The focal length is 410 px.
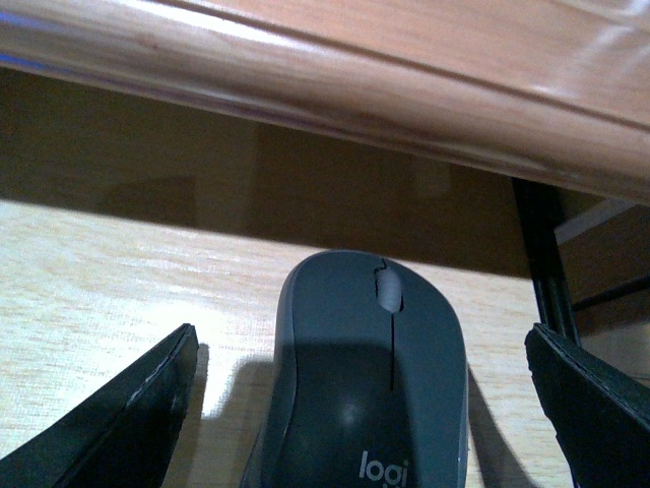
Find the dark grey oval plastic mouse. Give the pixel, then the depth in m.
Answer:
(368, 390), 0.094 m

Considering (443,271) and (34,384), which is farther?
(443,271)

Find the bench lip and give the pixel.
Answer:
(306,92)

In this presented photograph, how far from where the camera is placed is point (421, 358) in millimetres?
103

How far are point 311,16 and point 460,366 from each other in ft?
0.300

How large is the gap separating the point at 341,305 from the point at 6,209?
4.39 inches

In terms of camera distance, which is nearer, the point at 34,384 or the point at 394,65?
the point at 394,65

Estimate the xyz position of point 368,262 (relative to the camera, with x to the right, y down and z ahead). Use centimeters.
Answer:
(1.3, 0.4, 12.4)

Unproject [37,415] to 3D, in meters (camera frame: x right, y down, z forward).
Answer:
(-0.076, 0.044, 0.105)

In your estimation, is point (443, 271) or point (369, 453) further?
point (443, 271)

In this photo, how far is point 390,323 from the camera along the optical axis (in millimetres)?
106

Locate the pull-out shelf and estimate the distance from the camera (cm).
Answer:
(103, 275), 12.6 cm

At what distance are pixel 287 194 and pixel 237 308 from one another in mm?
48

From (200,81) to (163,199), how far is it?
0.070 metres

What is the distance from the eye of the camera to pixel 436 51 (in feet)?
0.290

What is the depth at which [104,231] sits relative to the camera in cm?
13.2

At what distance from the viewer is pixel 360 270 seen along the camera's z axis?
0.120 m

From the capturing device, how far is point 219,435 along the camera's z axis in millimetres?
113

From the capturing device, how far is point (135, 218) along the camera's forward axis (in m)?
0.137

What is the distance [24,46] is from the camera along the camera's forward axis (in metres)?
0.076
